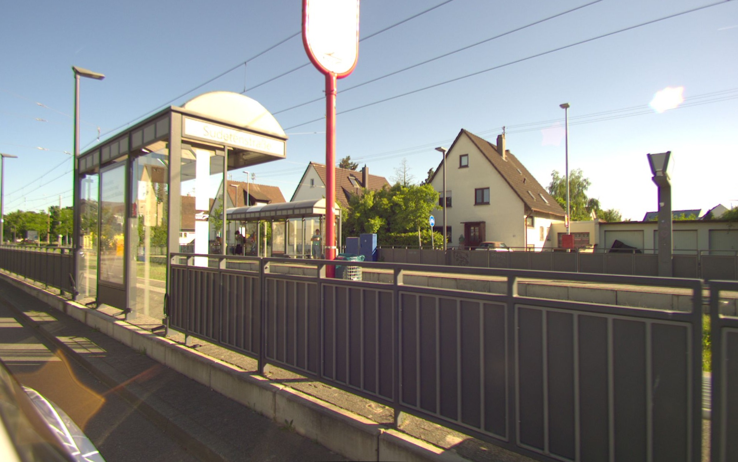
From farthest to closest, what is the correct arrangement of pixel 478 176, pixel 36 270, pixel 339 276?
1. pixel 478 176
2. pixel 339 276
3. pixel 36 270

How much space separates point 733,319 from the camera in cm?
662

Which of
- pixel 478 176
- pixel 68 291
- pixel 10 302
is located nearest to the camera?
pixel 68 291

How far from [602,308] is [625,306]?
4.22ft

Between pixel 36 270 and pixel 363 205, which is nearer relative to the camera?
pixel 36 270

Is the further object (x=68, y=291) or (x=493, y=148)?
(x=493, y=148)

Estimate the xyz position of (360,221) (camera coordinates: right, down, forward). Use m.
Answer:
(-0.20, -0.56, 28.61)

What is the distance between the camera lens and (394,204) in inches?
1145

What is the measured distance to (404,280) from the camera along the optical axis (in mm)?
12561

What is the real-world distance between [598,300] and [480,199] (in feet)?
68.5

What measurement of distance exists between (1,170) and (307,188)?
2776 centimetres

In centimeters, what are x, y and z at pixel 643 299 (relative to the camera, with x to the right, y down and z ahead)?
(616, 149, 843)

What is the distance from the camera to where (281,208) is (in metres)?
18.9

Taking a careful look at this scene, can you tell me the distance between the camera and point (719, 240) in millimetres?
23432

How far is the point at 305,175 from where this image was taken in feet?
139

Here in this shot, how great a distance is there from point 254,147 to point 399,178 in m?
34.1

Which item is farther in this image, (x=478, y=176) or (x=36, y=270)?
(x=478, y=176)

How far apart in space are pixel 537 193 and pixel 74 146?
1259 inches

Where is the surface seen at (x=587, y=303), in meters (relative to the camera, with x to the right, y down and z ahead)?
(5.25, 1.68, 8.99)

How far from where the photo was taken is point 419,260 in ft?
50.9

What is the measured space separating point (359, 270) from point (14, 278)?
35.6 feet

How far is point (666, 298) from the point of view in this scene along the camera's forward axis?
814 centimetres

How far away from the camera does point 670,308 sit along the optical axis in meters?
8.11
